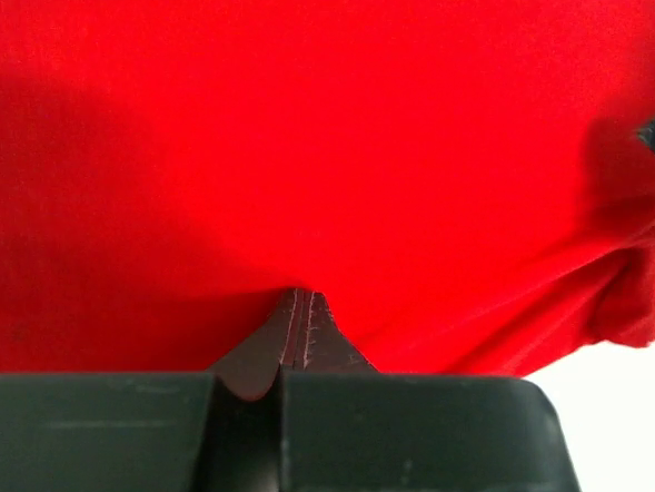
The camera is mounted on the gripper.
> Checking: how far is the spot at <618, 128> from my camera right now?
about 21.6 centimetres
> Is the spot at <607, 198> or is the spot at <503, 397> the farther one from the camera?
the spot at <607, 198>
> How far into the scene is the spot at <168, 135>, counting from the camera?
about 11.1 centimetres
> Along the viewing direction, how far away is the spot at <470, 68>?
about 15.7 centimetres
